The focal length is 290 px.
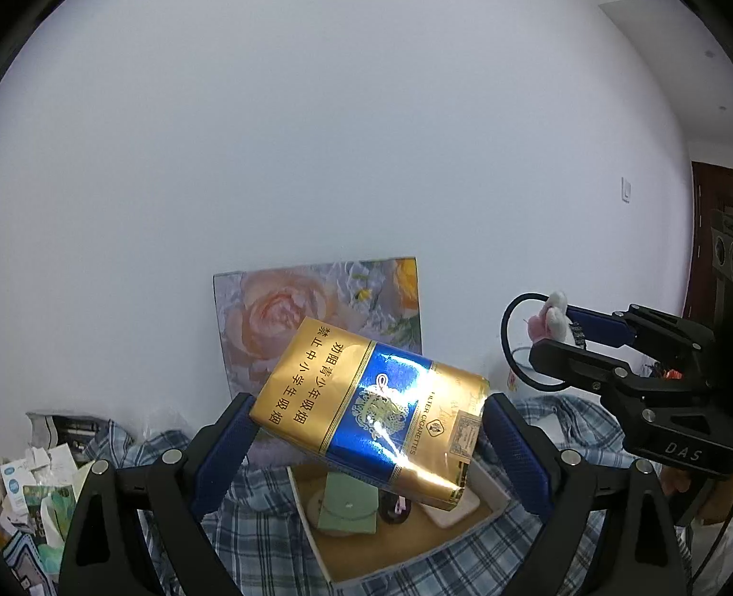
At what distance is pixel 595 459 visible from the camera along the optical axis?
30.5 cm

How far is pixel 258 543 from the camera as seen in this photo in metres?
0.248

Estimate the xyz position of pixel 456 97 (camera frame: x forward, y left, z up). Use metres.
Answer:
(0.429, -0.161, 0.370)

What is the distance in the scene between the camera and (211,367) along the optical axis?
0.397 m

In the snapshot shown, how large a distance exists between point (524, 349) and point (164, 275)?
683 millimetres

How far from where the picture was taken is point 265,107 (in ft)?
1.105

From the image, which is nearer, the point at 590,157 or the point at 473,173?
the point at 473,173

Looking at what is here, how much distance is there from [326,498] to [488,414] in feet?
1.008

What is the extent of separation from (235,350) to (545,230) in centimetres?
67.2

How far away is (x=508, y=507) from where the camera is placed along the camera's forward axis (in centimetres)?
29.3

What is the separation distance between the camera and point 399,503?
293mm

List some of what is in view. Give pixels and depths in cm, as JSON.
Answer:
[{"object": "gold-and-blue cigarette pack", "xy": [371, 411], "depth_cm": 10.4}, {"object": "cardboard box", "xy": [323, 539], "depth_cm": 26.6}]

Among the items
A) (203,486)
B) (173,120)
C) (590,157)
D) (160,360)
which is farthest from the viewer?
(590,157)

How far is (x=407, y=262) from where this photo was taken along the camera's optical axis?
17.45 inches

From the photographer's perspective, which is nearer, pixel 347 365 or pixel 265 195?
pixel 347 365

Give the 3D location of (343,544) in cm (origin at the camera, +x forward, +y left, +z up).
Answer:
(26.1, 2.9, -29.5)

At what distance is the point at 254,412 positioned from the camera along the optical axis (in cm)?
10.1

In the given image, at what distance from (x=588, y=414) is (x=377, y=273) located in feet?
1.593
